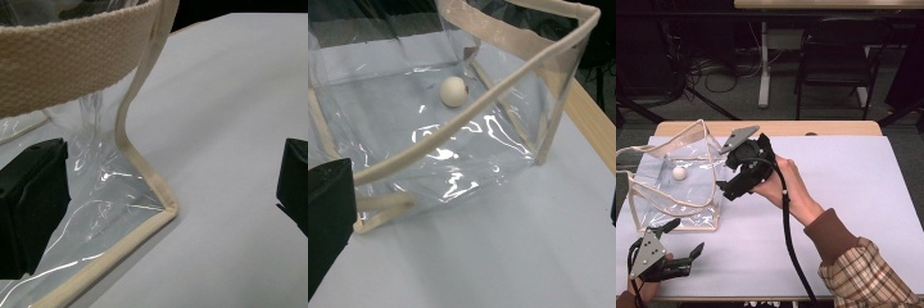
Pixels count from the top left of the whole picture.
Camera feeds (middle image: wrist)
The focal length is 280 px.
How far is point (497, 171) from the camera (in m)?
0.353
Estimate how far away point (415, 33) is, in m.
0.450
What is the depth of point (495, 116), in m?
0.399
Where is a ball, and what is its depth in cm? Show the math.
Location: (453, 91)
Opposite edges: (453, 77), (453, 107)
Apparent size = 107 − 77 = 30 px
Real size ≈ 4.0 cm
Depth = focal length × real size / apparent size = 280 × 4.0 / 30 = 37.3 cm
